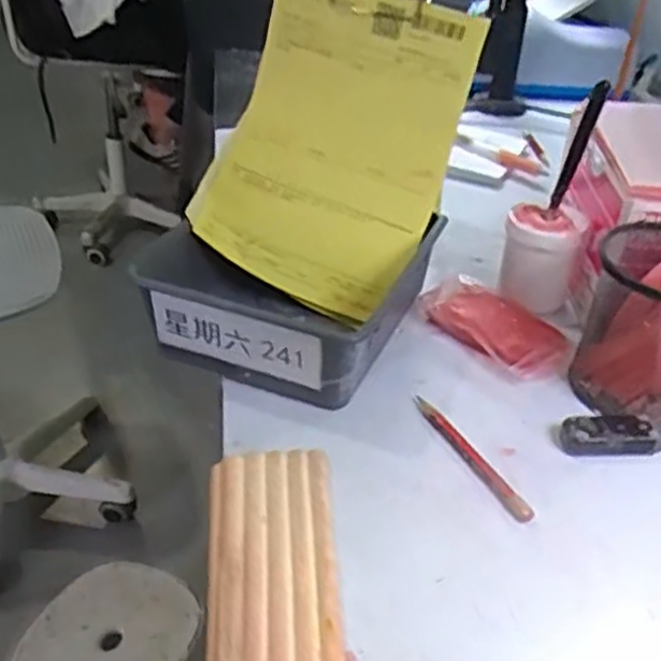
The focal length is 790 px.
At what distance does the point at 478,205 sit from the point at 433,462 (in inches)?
14.22

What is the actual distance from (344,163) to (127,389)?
1212 mm

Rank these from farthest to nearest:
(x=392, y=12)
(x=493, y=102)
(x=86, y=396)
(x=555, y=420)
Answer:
(x=86, y=396)
(x=493, y=102)
(x=392, y=12)
(x=555, y=420)

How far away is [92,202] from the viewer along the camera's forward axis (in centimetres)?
228.7

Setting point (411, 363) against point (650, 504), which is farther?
point (411, 363)

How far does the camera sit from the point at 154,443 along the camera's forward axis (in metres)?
1.637

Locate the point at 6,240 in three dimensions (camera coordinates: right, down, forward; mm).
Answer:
(-450, -123, 1141)

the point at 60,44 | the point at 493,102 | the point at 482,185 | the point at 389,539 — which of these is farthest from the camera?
the point at 60,44

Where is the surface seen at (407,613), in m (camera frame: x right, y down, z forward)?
(0.037, 0.134, 0.361)

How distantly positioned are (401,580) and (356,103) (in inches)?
13.07

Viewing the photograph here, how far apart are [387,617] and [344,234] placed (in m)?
0.282

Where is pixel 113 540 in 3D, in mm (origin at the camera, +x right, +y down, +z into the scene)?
(-410, 397, 1476)

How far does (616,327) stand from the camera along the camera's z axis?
50.6 centimetres

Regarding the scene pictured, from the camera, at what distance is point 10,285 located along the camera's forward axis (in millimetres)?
1111

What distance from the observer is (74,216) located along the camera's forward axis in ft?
7.664

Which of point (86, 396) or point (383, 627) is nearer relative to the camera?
point (383, 627)

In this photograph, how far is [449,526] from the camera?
40.8 centimetres

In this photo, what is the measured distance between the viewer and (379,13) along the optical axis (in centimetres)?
53.3

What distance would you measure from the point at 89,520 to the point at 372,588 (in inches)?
48.10

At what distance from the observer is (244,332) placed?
0.466 m

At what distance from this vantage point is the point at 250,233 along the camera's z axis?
547mm

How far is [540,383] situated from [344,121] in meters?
0.225

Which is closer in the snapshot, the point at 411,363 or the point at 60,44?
the point at 411,363
